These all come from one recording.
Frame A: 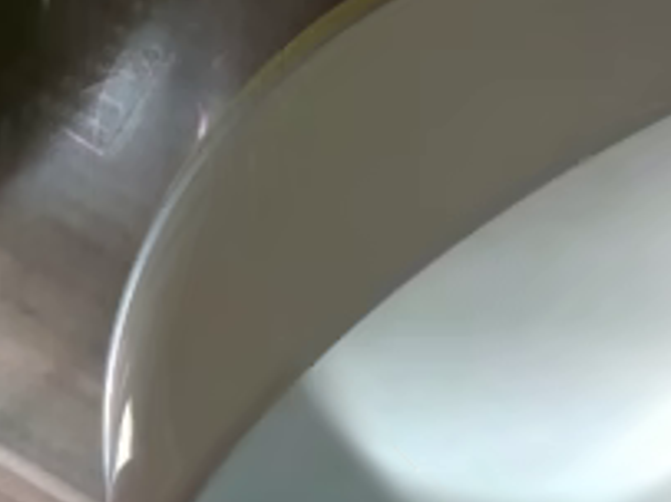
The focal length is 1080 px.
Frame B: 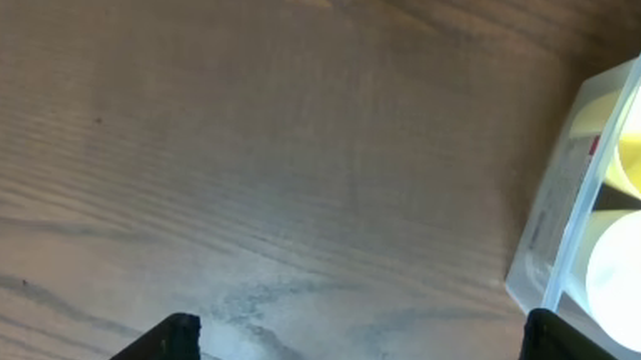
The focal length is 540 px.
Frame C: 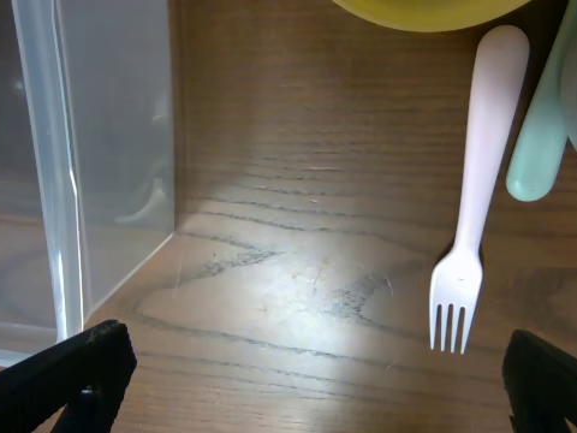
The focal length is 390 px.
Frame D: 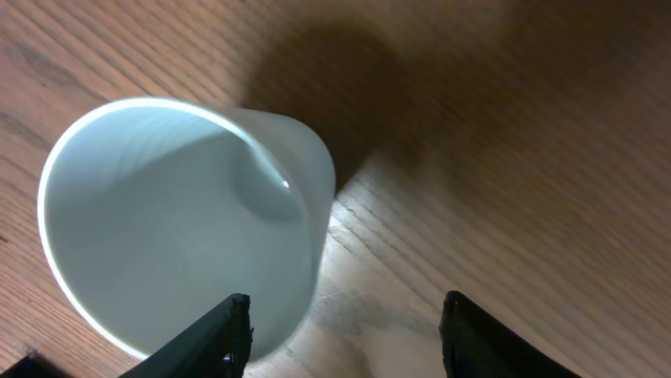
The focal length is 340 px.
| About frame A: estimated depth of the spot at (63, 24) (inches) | 6.4 |
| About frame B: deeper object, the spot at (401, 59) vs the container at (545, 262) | spot at (401, 59) |
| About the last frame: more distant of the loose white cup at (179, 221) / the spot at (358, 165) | spot at (358, 165) |
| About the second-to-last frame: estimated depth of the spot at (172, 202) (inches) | 8.8 |
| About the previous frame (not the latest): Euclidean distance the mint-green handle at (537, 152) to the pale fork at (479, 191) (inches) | 1.2 |
